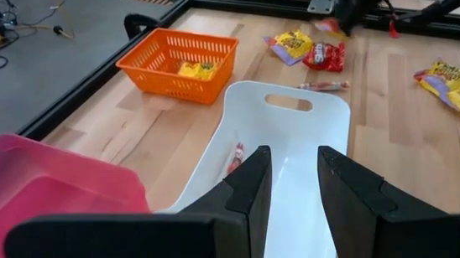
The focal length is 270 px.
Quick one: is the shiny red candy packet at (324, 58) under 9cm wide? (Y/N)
Y
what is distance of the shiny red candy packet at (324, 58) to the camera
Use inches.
Estimated at 18.0in.
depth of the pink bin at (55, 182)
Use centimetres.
Depth: 31.6cm.
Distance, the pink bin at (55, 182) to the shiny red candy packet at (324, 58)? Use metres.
~0.410m
